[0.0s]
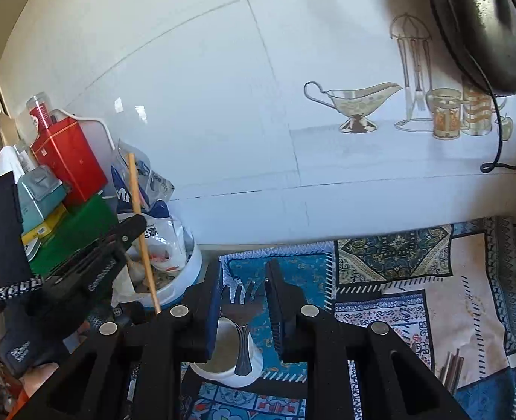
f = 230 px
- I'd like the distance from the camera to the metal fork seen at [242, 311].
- ~16 inches.
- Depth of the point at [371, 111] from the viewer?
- ~10 inches.
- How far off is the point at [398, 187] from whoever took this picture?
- ~13 inches.
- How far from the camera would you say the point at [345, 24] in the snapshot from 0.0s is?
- ~8 inches.
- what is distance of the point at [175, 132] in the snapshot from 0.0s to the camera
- ~14 inches.
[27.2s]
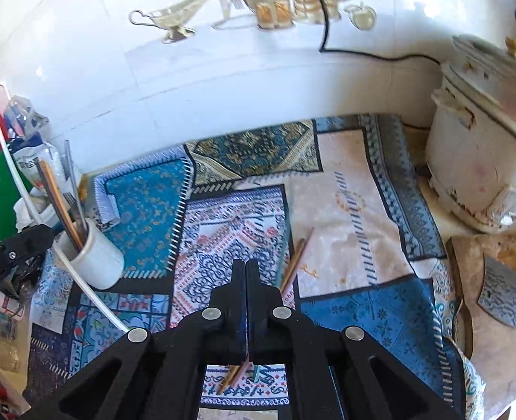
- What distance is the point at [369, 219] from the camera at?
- ~13 inches.
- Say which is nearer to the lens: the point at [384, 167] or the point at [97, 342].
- The point at [97, 342].
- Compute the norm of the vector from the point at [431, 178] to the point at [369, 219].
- ~6 inches.
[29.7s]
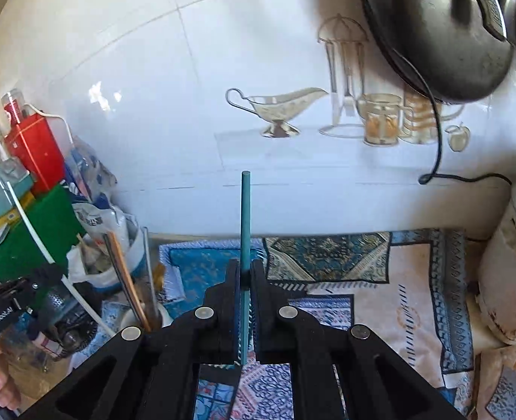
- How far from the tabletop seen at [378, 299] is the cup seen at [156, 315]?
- ~15 inches.
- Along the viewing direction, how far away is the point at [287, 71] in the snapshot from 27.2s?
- ~13 inches.
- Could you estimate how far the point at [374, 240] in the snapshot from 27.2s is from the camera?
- ~12 inches.
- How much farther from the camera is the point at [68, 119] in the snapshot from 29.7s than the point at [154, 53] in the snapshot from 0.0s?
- 3 inches.
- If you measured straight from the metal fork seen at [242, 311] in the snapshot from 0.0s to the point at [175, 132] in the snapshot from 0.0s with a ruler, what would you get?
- ~13 inches.
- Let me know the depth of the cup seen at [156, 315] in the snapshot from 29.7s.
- ~12 inches.
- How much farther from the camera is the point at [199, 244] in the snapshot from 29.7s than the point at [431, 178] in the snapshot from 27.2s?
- 6 inches.
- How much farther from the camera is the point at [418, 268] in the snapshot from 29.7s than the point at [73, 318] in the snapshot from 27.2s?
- 3 inches.
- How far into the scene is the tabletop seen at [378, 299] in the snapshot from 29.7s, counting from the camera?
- ~14 inches.
